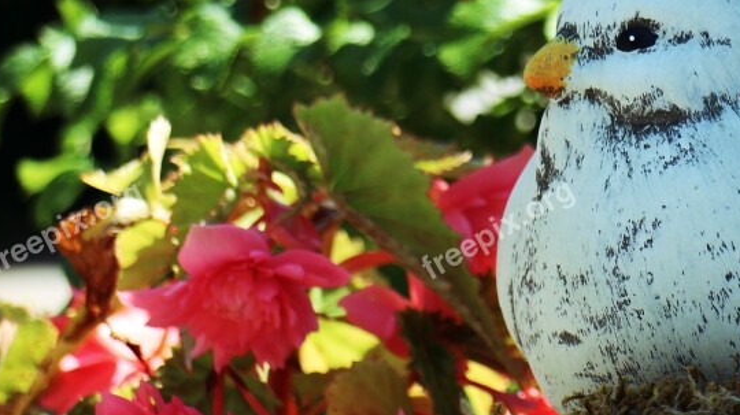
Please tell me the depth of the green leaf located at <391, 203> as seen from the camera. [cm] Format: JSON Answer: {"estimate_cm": 53.8}
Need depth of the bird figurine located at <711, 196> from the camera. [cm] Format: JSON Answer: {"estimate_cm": 44.5}
